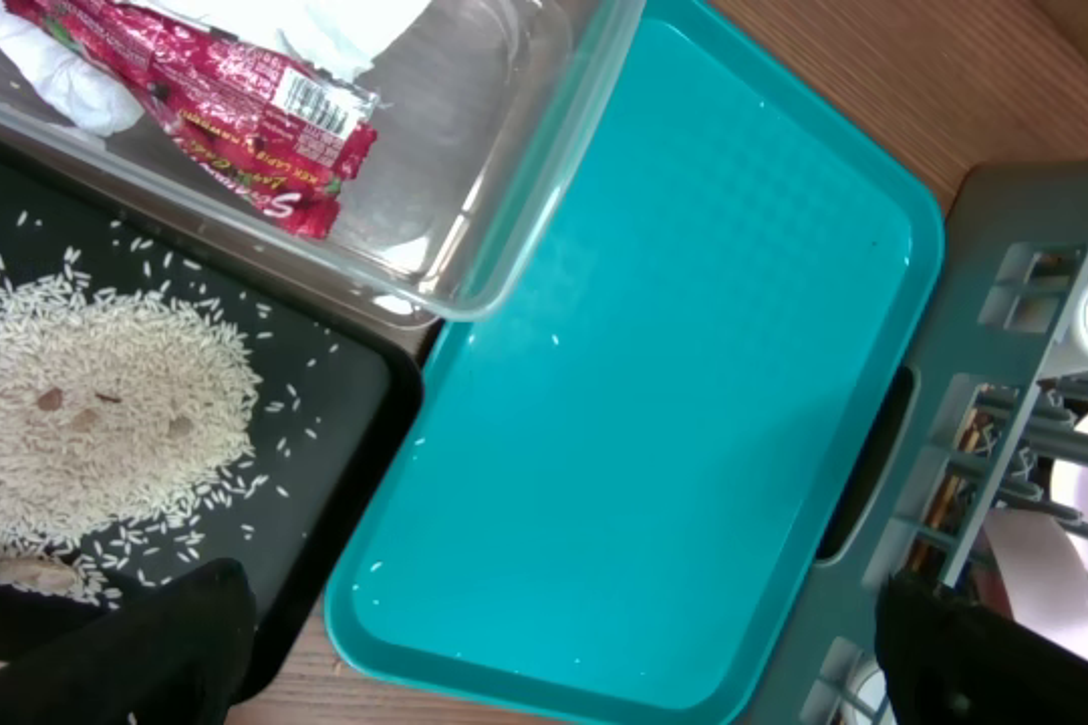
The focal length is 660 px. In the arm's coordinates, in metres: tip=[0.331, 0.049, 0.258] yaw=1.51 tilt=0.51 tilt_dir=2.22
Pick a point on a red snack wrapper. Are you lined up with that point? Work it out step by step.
Red snack wrapper: pixel (268, 123)
Where the gripper would land: (367, 366)
Error right in the image ~ -0.041 m
Error up in the image ~ 0.109 m
Image right, in the arm's axes = (cos(yaw), sin(yaw)) = (cos(1.51), sin(1.51)) = (0.061, 0.998)
Image up, in the arm's axes = (-sin(yaw), cos(yaw)) = (-0.998, 0.061)
Move = error right * image right + error up * image up = -0.041 * (0.061, 0.998) + 0.109 * (-0.998, 0.061) = (-0.111, -0.034) m
Goal = tip + move = (0.331, 0.049) + (-0.111, -0.034) = (0.220, 0.015) m
Distance to move = sqrt((-0.111)**2 + (-0.034)**2) = 0.116 m
Lined up (within 0.02 m)? 0.116 >= 0.02, so no
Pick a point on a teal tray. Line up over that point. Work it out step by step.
Teal tray: pixel (569, 576)
Where the gripper would land: (367, 366)
Error right in the image ~ 0.114 m
Error up in the image ~ -0.135 m
Image right, in the arm's axes = (cos(yaw), sin(yaw)) = (cos(1.51), sin(1.51)) = (0.061, 0.998)
Image up, in the arm's axes = (-sin(yaw), cos(yaw)) = (-0.998, 0.061)
Move = error right * image right + error up * image up = 0.114 * (0.061, 0.998) + (-0.135) * (-0.998, 0.061) = (0.142, 0.106) m
Goal = tip + move = (0.331, 0.049) + (0.142, 0.106) = (0.473, 0.155) m
Distance to move = sqrt(0.142**2 + 0.106**2) = 0.177 m
Lined up already (within 0.02 m)? 0.177 >= 0.02, so no
